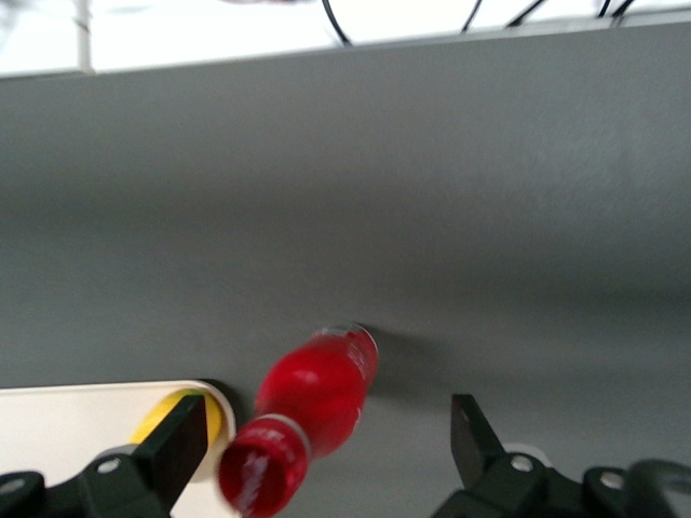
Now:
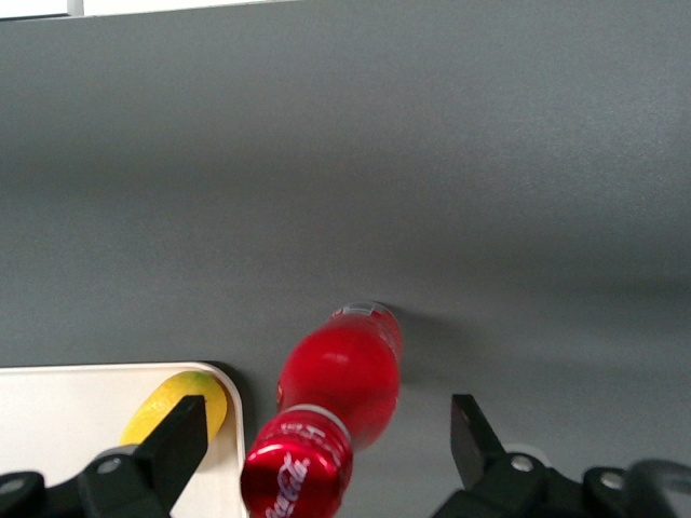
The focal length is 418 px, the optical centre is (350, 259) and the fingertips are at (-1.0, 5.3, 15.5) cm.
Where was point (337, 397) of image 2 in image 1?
[300, 407]
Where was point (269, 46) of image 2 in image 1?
[257, 97]
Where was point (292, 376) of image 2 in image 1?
[266, 389]
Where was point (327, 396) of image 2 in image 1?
[291, 407]
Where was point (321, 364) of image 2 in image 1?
[290, 379]
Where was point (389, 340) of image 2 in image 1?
[357, 358]
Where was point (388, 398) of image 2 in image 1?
[350, 410]
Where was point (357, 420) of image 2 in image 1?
[318, 428]
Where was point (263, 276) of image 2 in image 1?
[253, 301]
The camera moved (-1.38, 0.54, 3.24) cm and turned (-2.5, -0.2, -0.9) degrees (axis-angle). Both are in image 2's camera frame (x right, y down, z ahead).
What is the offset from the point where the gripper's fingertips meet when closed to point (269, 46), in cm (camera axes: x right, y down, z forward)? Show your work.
Same point in image 1: (257, 97)
Lens distortion: small
With the camera's turn undone = (257, 97) rotated by (2.5, 0.2, 0.9) degrees = (260, 74)
Shift in y = 74 − 46 = 28 px
Pixels from centre = 74 − 259 = -185 px
Depth = (focal length × move down − pixels from centre × move ahead) / shift = (418 × 0.54 − (-185) × 3.24) / 28 = (225.72 − (-599.4)) / 28 = 825.12 / 28 = 29.5 cm
Right of the camera ≈ -5.8 cm
Down from the camera ≈ -15.2 cm
From the fingertips = (right, down, depth) − fingertips = (-5.8, -15.2, 29.5) − (-1.0, 5.3, 15.5) = (-4.8, -20.5, 14.0) cm
Between the fingers? no
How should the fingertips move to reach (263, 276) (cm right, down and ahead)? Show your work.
Same point in image 1: (253, 301)
Lens distortion: small
With the camera's turn undone = (253, 301) rotated by (2.5, 0.2, 0.9) degrees = (254, 281)
Shift in x = 254 − 263 = -9 px, too small to triangulate
Depth by eye ≈ 29.0 cm
Right of the camera = (x − centre x) × depth / focal length = (263 − 350) × 29.0 / 418 = -6.0 cm
Down from the camera = (y − centre y) × depth / focal length = (276 − 259) × 29.0 / 418 = 1.2 cm
From the fingertips = (right, down, depth) − fingertips = (-6.0, 1.2, 29.0) − (-1.0, 5.3, 15.5) = (-5.0, -4.1, 13.5) cm
Between the fingers? no
